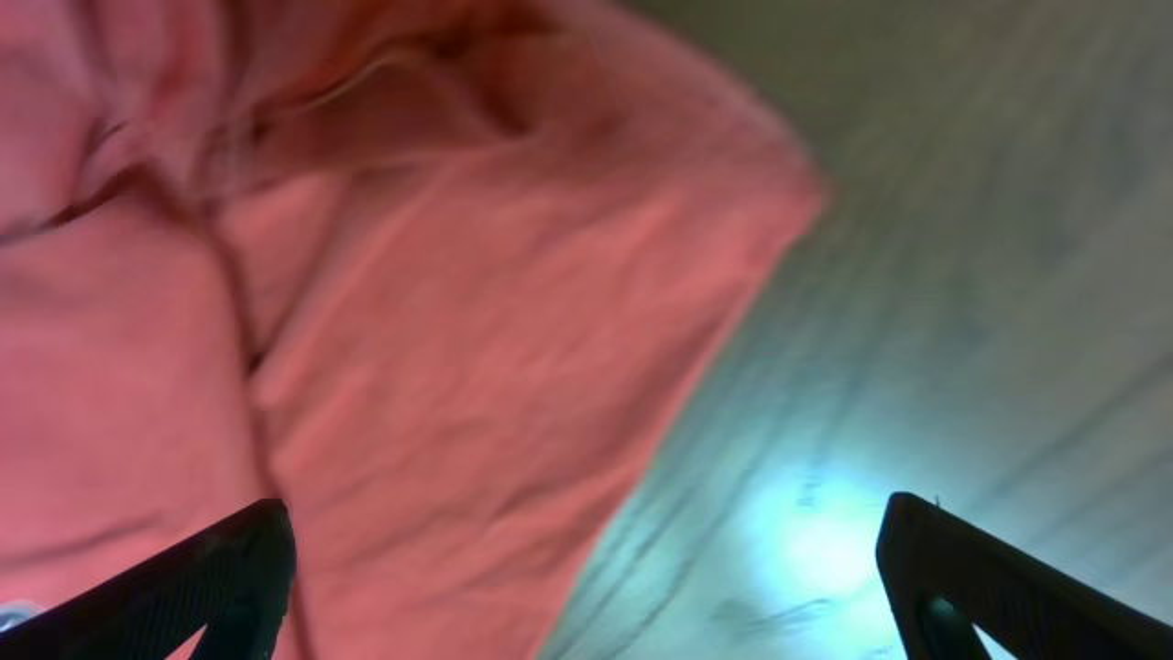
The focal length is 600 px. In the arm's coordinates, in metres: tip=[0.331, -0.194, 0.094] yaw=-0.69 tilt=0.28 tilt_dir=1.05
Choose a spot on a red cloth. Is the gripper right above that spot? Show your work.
Red cloth: pixel (400, 226)
Spot straight below the gripper: (597, 382)
Error right in the image ~ -0.065 m
Error up in the image ~ 0.052 m
Image right, in the arm's axes = (cos(yaw), sin(yaw)) = (cos(-0.69), sin(-0.69)) = (0.771, -0.637)
Image up, in the arm's axes = (-sin(yaw), cos(yaw)) = (0.637, 0.771)
Move = error right * image right + error up * image up = -0.065 * (0.771, -0.637) + 0.052 * (0.637, 0.771) = (-0.017, 0.081) m
New position = tip + move = (0.331, -0.194) + (-0.017, 0.081) = (0.314, -0.113) m
Length of the move = sqrt((-0.017)**2 + 0.081**2) = 0.083 m
Lined up (within 0.02 m)? 0.083 >= 0.02, so no
